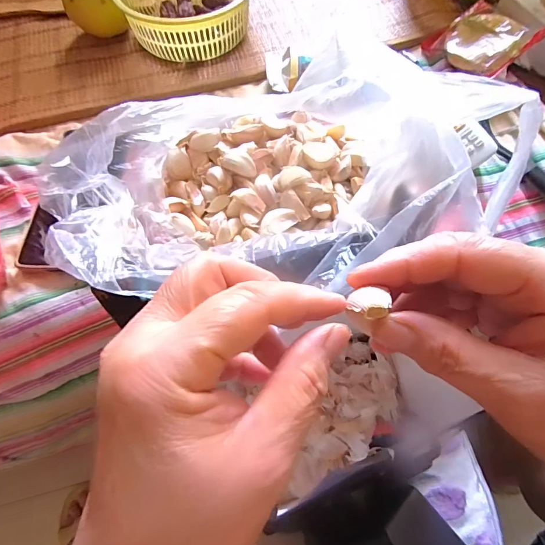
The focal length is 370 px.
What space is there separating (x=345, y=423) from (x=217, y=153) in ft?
0.868

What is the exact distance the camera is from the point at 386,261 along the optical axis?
149 millimetres

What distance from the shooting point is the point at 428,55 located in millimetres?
430

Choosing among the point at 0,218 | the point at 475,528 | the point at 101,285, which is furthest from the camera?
the point at 0,218

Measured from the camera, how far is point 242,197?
1.043 ft

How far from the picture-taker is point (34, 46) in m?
0.471

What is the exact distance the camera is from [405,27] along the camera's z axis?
450 mm

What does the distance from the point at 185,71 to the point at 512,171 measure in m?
0.375

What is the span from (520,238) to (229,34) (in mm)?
385

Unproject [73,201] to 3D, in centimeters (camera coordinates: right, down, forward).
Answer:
(-14.7, -5.2, 28.3)

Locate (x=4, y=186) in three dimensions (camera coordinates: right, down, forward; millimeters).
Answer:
(-258, -83, 374)

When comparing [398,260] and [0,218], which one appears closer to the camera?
[398,260]

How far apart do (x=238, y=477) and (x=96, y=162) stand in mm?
258

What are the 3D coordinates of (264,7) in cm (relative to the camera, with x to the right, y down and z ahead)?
(-1.0, -33.7, 48.8)

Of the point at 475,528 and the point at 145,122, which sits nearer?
the point at 145,122

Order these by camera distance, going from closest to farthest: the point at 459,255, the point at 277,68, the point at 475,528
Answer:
1. the point at 459,255
2. the point at 475,528
3. the point at 277,68

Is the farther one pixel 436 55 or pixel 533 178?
pixel 436 55

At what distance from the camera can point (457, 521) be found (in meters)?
0.327

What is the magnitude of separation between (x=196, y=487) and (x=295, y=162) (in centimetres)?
28.5

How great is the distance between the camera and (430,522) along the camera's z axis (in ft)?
0.971

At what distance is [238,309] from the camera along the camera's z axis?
0.411ft

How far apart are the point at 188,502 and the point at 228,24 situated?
0.479m

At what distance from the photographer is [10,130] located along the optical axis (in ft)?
1.325
